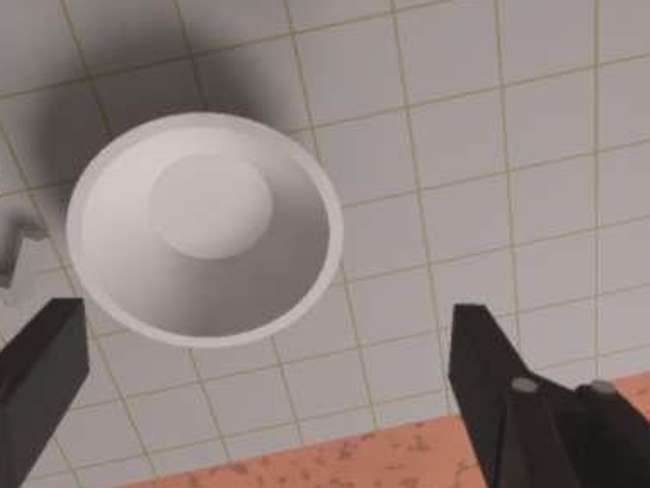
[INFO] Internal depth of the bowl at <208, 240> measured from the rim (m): 0.022 m
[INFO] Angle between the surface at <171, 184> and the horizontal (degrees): 0 deg
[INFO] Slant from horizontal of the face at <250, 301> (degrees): 51 deg
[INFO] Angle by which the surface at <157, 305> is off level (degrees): 52 deg
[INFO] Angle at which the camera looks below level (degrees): 58 deg
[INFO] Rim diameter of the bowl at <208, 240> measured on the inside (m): 0.077 m
